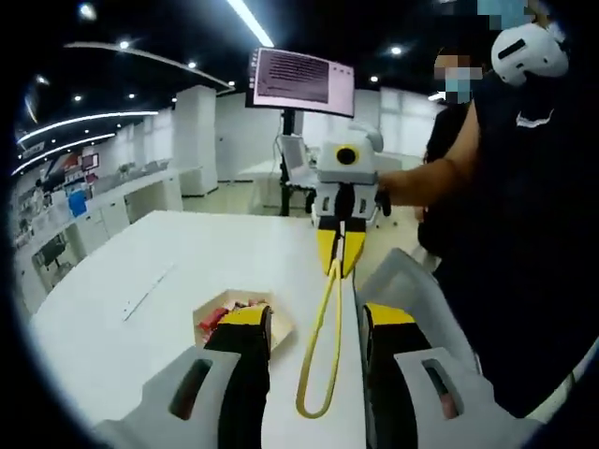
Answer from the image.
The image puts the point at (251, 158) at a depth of 15.1 ft.
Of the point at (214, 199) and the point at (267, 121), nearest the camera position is the point at (214, 199).
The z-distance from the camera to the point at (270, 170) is 7.5 ft.
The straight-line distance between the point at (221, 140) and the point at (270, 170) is 10.5 ft.
